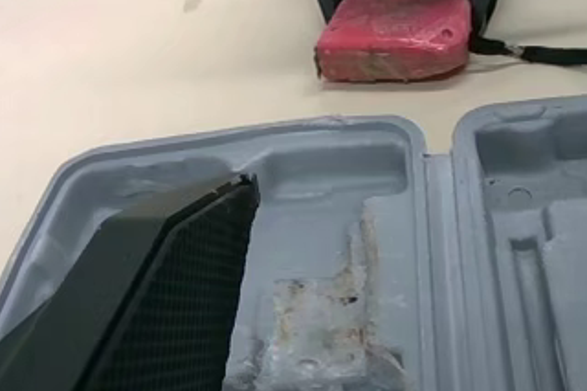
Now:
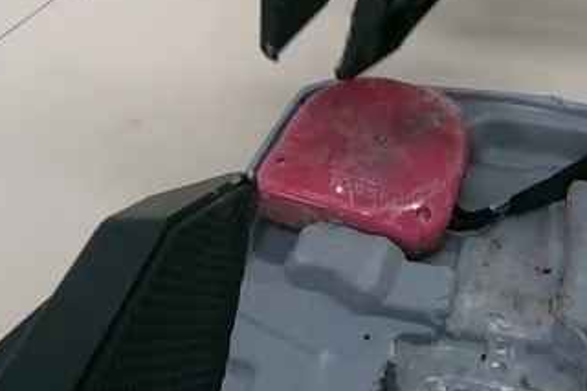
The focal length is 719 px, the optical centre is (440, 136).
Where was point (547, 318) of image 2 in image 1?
[359, 350]
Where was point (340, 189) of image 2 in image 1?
hidden
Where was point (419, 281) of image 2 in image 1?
hidden
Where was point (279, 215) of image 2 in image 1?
hidden
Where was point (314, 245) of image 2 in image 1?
hidden
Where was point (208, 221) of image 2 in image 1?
on the gripper
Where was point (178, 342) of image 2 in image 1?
on the gripper
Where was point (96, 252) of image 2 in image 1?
on the gripper
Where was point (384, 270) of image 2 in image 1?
hidden
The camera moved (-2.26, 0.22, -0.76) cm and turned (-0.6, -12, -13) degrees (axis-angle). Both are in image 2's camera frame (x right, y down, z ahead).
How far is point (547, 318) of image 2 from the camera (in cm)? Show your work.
In image 1: (359, 350)
Lens distortion: small
With the camera's turn undone = (359, 350) rotated by (0.6, 12, 13) degrees = (464, 334)
Shift in x = 464 − 547 = -83 px
Pixels from centre = 464 − 440 = 24 px
Depth = (focal length × move right − pixels from centre × move ahead) / shift = (719 × (-2.26) − 24 × (-0.76)) / (-83) = (-1624.94 − (-18.24)) / (-83) = -1606.7 / (-83) = 19.4 cm
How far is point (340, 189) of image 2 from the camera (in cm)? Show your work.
In image 1: hidden, so can't triangulate
Estimated depth ≈ 21.6 cm
